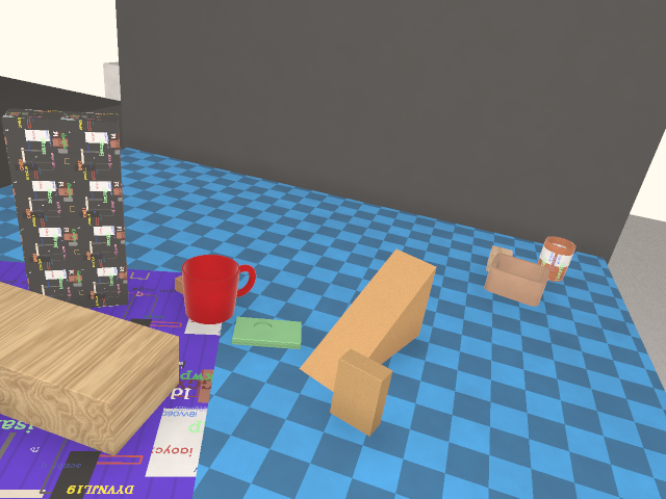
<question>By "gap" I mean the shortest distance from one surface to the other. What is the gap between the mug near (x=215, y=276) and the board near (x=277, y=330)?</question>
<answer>0.011 metres</answer>
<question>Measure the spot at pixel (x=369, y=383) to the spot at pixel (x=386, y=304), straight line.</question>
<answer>0.147 metres</answer>
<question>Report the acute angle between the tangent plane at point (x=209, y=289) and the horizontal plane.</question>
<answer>88°</answer>
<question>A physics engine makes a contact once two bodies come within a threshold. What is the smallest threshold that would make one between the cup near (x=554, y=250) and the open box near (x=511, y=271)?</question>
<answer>0.045 metres</answer>
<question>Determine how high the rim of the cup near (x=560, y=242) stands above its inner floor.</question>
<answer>0.063 metres</answer>
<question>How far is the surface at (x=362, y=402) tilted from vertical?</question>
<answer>0°</answer>
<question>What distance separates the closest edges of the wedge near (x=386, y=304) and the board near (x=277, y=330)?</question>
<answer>0.024 metres</answer>
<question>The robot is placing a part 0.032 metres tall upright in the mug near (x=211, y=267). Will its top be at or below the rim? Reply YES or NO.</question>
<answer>YES</answer>
